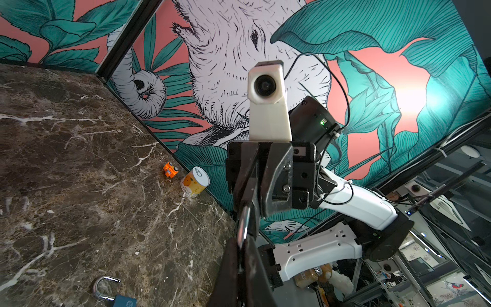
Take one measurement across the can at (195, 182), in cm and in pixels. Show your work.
Actual size ≈ 7.1 cm
Edges: (186, 174), (203, 190)
Size in the image = √((203 - 186)² + (190 - 174)²) = 23 px
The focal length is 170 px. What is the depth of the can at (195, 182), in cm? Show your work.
Distance = focal length × actual size / size in the image = 170 × 7.1 / 23 = 52.5 cm
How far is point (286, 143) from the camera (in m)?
0.175
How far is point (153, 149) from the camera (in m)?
0.582
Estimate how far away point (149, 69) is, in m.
0.647
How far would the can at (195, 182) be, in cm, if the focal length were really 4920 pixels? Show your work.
Distance = focal length × actual size / size in the image = 4920 × 7.1 / 23 = 1518.8 cm
